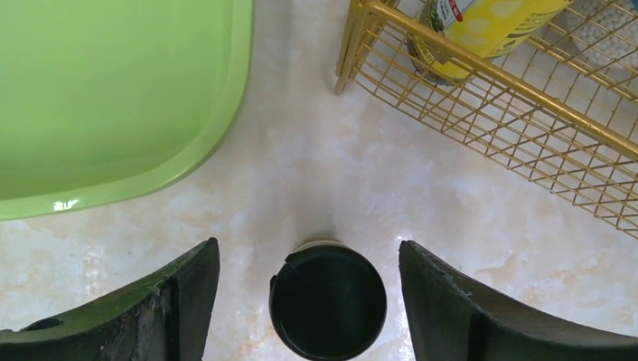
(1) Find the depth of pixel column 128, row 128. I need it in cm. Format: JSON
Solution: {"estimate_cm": 23.9}
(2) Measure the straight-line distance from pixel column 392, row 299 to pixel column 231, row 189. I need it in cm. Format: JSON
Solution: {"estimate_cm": 11.9}
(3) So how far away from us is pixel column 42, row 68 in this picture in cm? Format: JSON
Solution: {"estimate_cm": 24.1}
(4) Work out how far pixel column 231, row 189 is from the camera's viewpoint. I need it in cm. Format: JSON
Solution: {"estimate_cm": 23.9}
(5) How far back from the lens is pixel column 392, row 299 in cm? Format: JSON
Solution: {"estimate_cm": 23.6}
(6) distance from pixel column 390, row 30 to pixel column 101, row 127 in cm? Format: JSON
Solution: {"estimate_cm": 18.9}
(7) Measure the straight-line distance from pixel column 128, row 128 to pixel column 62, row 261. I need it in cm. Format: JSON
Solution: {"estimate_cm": 9.0}
